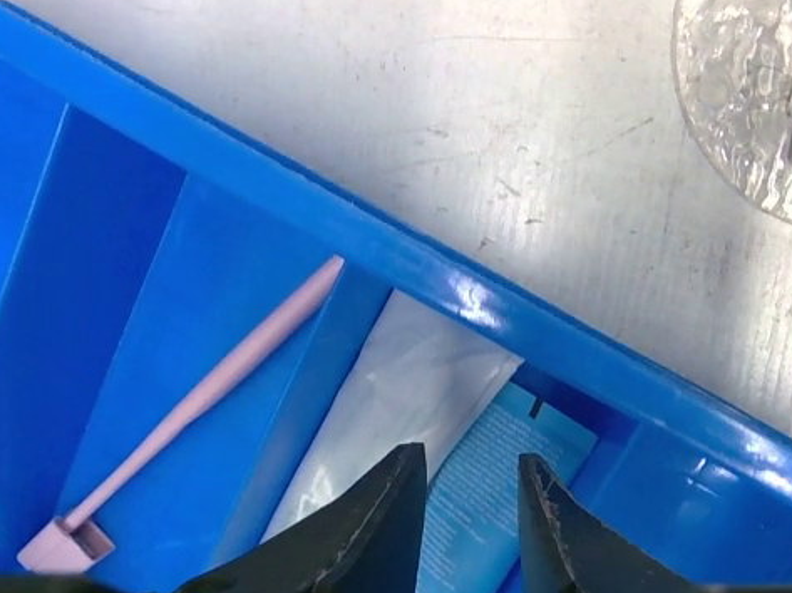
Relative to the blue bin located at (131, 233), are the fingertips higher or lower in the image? lower
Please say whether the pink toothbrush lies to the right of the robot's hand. no
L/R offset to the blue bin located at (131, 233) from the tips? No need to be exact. left: 5 inches
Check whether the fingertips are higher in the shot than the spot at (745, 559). yes
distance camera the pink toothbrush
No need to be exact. ~9 inches
